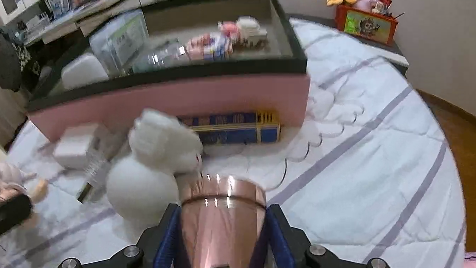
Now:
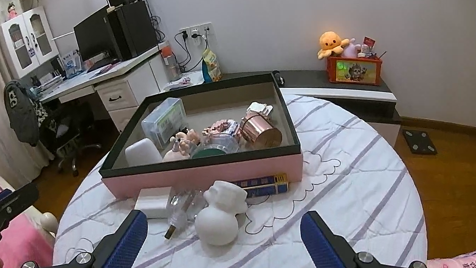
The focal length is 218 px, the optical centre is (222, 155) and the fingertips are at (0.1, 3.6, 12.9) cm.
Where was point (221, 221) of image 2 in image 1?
[138, 181]
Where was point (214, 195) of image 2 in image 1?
[135, 136]
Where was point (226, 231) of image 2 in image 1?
[149, 201]
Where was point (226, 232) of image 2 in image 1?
[148, 202]
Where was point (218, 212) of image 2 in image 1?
[136, 166]
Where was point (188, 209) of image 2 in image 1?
[113, 159]
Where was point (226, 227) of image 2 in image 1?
[150, 193]
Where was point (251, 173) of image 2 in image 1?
[216, 102]
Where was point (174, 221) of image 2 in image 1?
[90, 177]
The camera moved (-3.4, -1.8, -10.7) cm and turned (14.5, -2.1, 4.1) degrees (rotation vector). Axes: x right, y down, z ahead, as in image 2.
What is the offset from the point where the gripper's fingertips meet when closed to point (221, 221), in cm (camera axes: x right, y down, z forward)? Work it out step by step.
In image 1: (138, 181)
Lens distortion: small
Without the rotation = (138, 181) rotated by (-14.5, 2.1, -4.1) degrees = (146, 245)
Disparity in x = 146 - 221 = -75 px
Pixels from centre = 146 - 222 = -76 px
Depth = (focal length · move right - pixels from centre · move ahead) / disparity = (218 · (-3.4) - (-76) · (-10.7)) / (-75) = (-741.2 - 813.2) / (-75) = -1554.4 / (-75) = 20.7 cm
Right of the camera ≈ -0.2 cm
Down from the camera ≈ 6.4 cm
Offset = (right, down, depth) - fingertips = (-0.2, 6.4, 20.7) - (0.1, 3.6, 12.9) = (-0.3, 2.8, 7.8) cm
If I closed now, would that point be between the fingertips? no
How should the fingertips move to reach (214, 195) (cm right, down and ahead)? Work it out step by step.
In image 1: (135, 136)
Lens distortion: small
Without the rotation = (135, 136) rotated by (-14.5, 2.1, -4.1) degrees = (144, 197)
Disparity in x = 144 - 214 = -70 px
Pixels from centre = 144 - 222 = -78 px
Depth = (focal length · move right - pixels from centre · move ahead) / disparity = (218 · (-3.4) - (-78) · (-10.7)) / (-70) = (-741.2 - 834.6) / (-70) = -1575.8 / (-70) = 22.5 cm
Right of the camera = (x - centre x) · depth / focal length = (214 - 222) · 22.5 / 218 = -0.8 cm
Down from the camera = (y - centre y) · depth / focal length = (195 - 155) · 22.5 / 218 = 4.1 cm
Offset = (right, down, depth) - fingertips = (-0.8, 4.1, 22.5) - (0.1, 3.6, 12.9) = (-0.9, 0.5, 9.6) cm
If I closed now, would that point be between the fingertips? no
